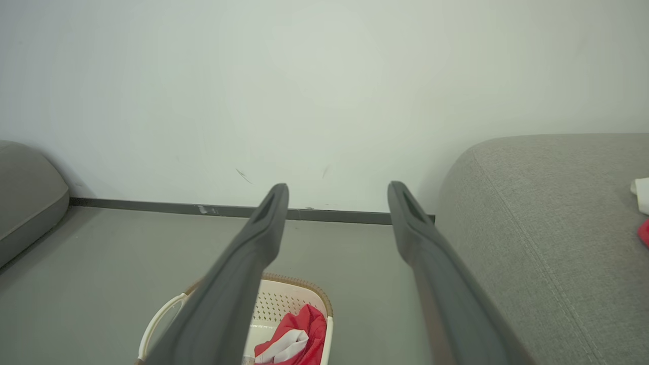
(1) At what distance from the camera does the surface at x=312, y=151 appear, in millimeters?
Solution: 669
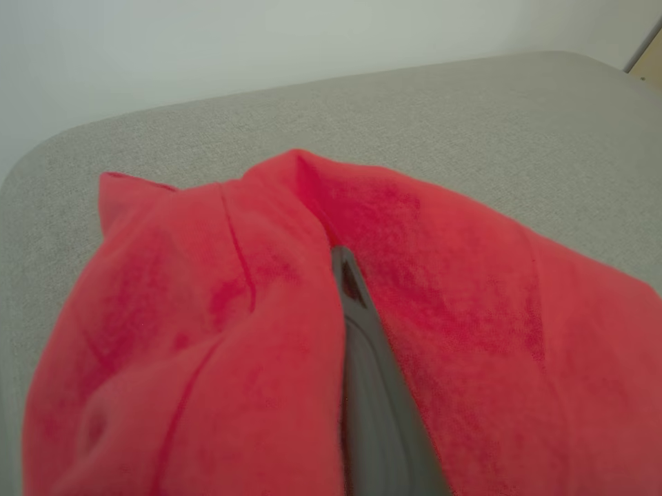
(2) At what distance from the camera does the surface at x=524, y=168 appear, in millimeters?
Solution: 344
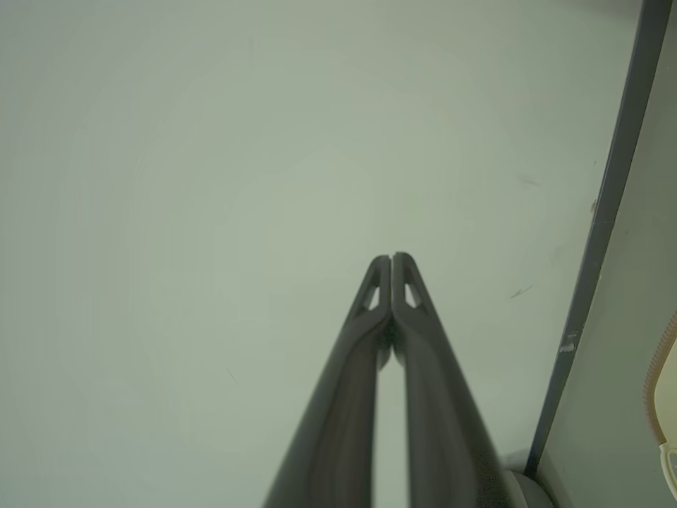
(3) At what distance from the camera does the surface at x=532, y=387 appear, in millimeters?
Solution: 932
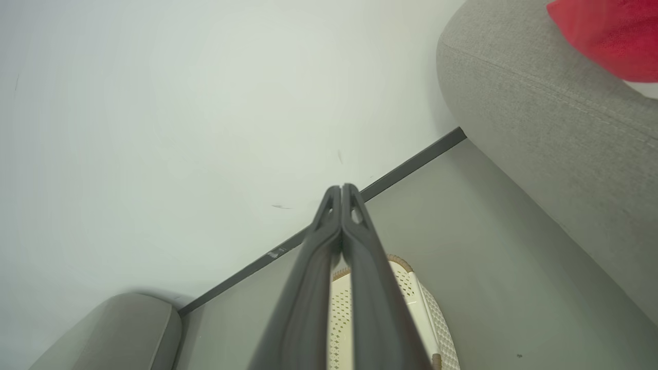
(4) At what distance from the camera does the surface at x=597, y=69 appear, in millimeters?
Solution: 182
